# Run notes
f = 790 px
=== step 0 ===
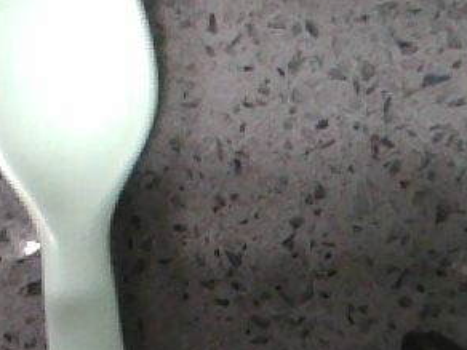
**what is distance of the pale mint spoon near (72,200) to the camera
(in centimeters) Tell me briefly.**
The camera is 13.5 cm from the pale mint spoon near (72,200).

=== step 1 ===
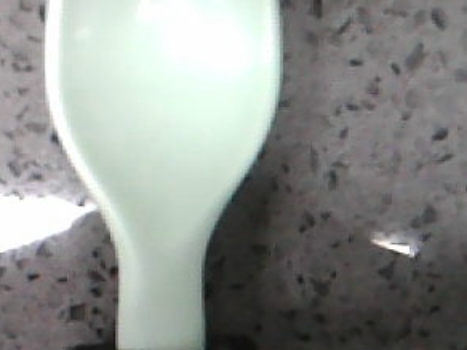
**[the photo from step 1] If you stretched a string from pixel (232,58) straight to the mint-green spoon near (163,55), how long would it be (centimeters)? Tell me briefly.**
About 0.9 cm, straight-line.

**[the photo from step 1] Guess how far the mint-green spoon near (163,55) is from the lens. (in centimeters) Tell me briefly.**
10.6 cm or so.

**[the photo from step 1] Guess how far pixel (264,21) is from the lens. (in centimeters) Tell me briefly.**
Pixel (264,21) sits about 10.8 cm away.

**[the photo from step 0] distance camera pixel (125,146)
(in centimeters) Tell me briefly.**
Approximately 13.6 cm.

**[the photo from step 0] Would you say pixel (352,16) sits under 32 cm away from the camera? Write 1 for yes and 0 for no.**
1

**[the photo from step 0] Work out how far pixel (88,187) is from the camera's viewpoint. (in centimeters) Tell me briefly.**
13.5 cm or so.

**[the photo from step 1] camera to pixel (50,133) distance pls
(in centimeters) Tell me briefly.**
11.9 cm from the camera.

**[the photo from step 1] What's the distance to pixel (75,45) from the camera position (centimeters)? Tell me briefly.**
It's 10.5 cm away.

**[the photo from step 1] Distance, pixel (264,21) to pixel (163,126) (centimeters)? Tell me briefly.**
The distance is about 2.0 cm.

